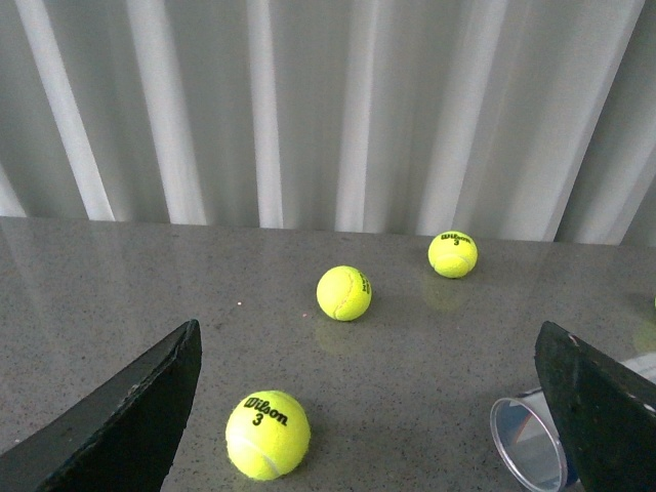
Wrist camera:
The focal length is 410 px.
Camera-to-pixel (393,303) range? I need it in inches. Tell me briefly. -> Pixel (393,303) has a depth from the camera of 22 inches.
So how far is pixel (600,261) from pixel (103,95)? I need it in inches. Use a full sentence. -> Measured point to point, pixel (600,261) and pixel (103,95) are 33 inches apart.
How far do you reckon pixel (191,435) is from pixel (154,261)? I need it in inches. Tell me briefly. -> As the crow flies, pixel (191,435) to pixel (154,261) is 12 inches.
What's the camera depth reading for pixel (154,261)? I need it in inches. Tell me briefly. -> In camera coordinates, pixel (154,261) has a depth of 24 inches.
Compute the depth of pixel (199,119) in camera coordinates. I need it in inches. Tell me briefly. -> The range from the camera to pixel (199,119) is 24 inches.
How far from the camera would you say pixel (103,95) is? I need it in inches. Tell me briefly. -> The camera is separated from pixel (103,95) by 24 inches.
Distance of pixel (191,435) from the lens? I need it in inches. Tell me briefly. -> The picture puts pixel (191,435) at a depth of 14 inches.
